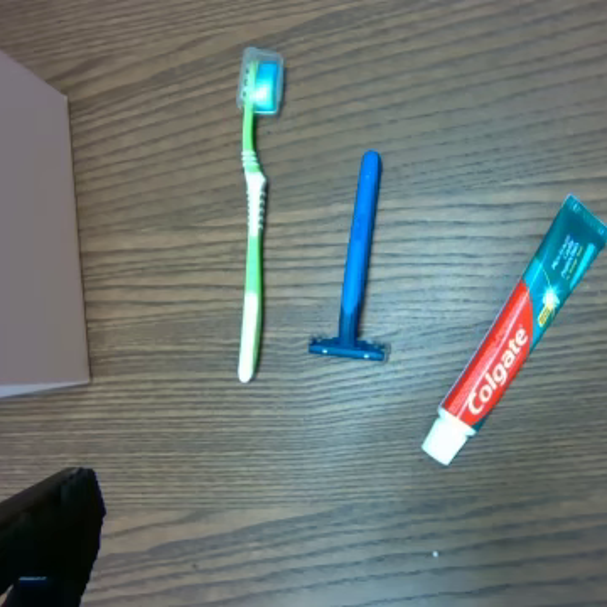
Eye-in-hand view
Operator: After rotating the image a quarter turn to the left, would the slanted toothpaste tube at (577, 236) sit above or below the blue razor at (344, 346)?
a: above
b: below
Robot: a
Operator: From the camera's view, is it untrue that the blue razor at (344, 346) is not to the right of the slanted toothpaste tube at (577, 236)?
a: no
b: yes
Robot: a
